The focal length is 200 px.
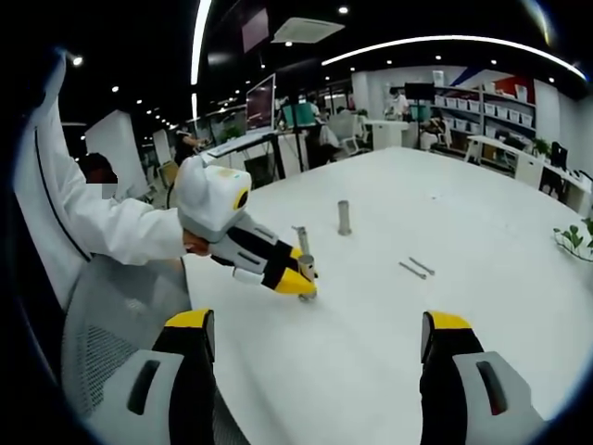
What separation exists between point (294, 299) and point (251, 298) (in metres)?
0.06

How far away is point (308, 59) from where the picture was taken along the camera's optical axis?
145.1 centimetres

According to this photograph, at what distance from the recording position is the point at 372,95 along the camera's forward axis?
4.67 metres

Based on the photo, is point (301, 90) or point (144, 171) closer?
point (301, 90)

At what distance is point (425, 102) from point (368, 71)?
1.94 m

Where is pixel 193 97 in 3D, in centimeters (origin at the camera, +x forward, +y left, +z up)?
(368.8, 304.0, 340.1)

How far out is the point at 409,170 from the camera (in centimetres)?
64.9

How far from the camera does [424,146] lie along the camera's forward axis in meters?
3.36

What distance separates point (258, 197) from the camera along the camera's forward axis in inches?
23.59

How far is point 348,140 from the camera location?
250.4 centimetres

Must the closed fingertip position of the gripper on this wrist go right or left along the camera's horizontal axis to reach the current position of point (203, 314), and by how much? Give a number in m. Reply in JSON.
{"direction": "left", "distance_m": 0.085}

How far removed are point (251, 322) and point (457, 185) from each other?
0.67m

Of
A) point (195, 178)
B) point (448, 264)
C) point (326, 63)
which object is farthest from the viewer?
point (326, 63)

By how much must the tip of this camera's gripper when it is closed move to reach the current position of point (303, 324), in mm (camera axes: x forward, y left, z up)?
(98, 10, -59)

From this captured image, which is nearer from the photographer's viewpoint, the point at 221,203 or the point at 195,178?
the point at 195,178

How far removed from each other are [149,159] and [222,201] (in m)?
5.68

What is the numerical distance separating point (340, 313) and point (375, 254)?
12.6cm

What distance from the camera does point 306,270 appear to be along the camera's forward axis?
0.730 ft

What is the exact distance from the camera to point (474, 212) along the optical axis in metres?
0.36

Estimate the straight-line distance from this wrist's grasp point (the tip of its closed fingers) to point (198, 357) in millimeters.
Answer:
82

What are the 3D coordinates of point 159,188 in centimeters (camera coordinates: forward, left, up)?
(382.4, 371.5, 95.5)

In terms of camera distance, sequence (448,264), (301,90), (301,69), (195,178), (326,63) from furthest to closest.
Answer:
(326,63) → (301,90) → (301,69) → (448,264) → (195,178)

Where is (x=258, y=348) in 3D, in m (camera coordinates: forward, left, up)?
(0.198, 0.060, -0.145)

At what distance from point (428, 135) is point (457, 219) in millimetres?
4102

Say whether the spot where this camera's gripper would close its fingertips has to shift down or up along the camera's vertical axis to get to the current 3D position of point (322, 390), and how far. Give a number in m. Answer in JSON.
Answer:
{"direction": "down", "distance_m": 0.103}

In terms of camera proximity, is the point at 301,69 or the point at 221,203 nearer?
the point at 221,203

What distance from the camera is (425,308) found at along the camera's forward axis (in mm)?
206
